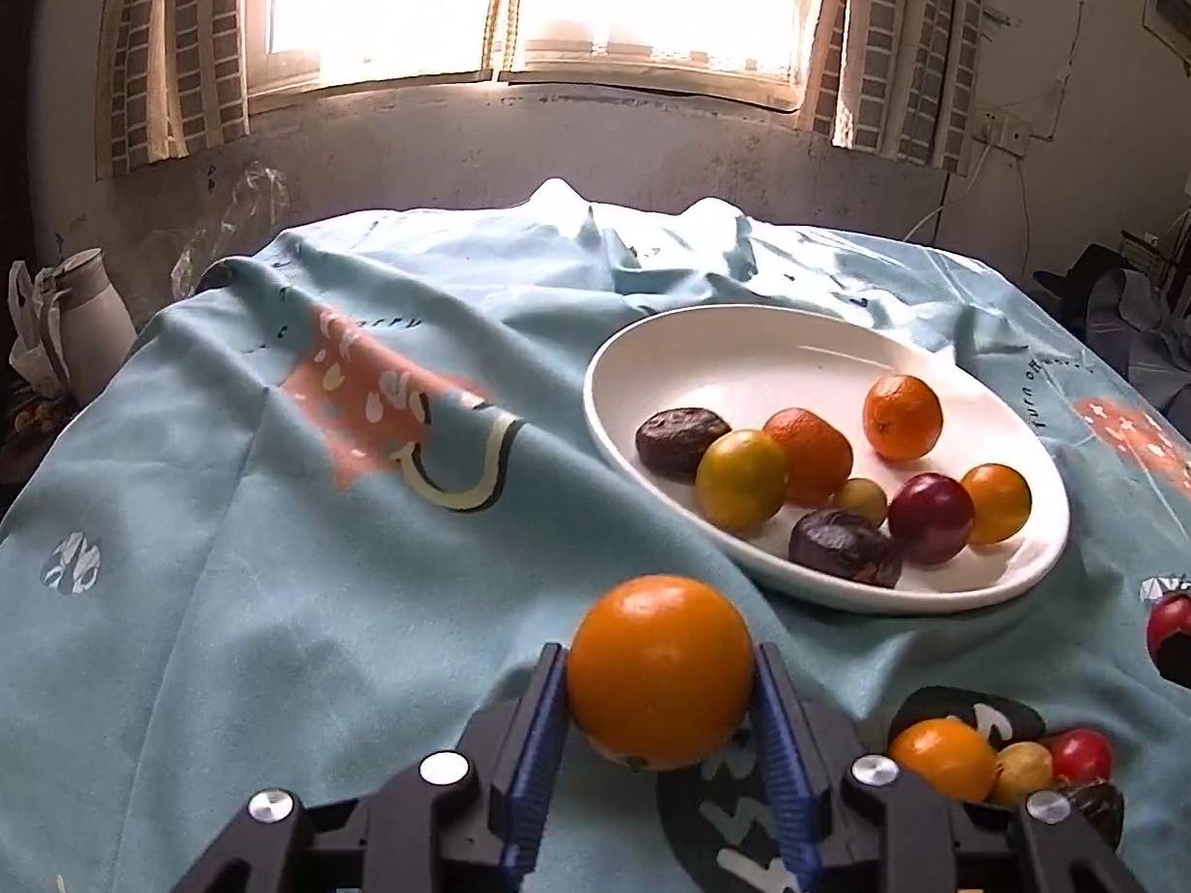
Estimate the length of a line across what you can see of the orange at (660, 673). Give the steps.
Physical span ≈ 3.7 cm
Edges: (633, 763), (689, 578)
Span in pixels = √((689 - 633)² + (763 - 578)²) = 193 px
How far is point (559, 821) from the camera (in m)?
0.155
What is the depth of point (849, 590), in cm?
18.7
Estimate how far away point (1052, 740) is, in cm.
17.2
